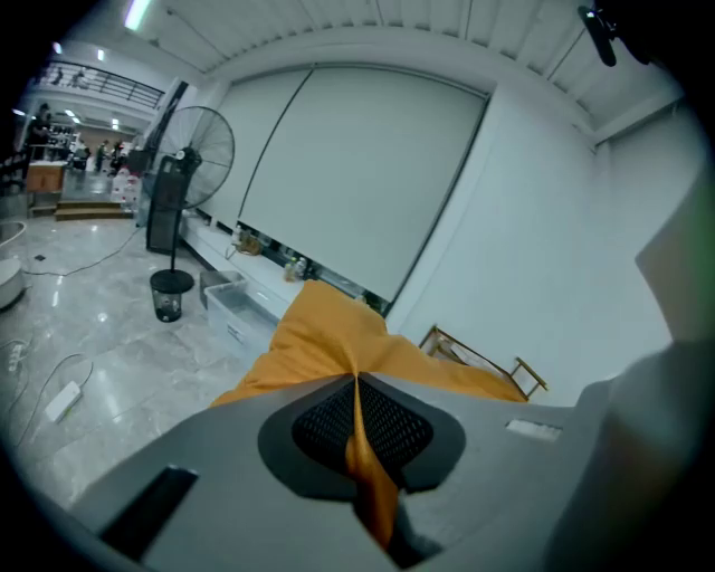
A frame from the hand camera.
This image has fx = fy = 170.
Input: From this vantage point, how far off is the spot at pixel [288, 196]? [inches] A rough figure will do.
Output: 51
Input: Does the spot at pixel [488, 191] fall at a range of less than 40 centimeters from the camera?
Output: Nope
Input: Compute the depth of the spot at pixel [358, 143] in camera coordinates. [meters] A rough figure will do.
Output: 1.07
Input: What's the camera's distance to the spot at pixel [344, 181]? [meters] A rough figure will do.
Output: 1.16
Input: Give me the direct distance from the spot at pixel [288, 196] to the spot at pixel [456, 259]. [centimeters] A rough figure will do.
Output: 140
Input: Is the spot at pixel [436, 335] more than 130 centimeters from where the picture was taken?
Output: Nope
